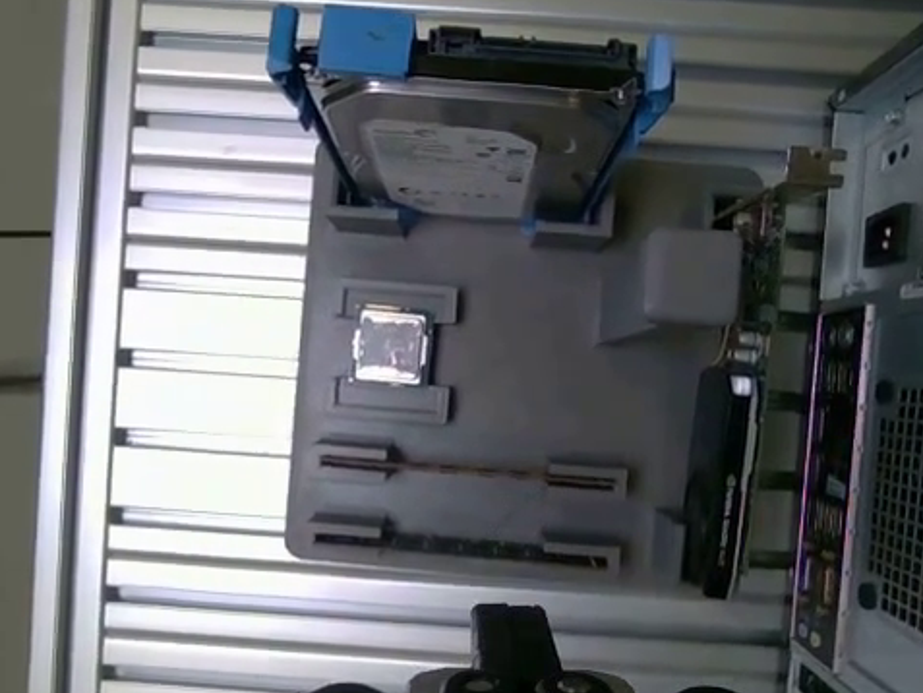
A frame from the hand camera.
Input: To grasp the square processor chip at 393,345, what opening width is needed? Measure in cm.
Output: 3.5 cm
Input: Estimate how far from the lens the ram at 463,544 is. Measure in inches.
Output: 14.4 in
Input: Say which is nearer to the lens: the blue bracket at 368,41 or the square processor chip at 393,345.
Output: The blue bracket
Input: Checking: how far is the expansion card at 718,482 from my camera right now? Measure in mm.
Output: 300 mm
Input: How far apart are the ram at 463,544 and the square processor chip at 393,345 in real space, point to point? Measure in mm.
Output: 101 mm
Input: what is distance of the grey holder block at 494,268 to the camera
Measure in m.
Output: 0.367 m
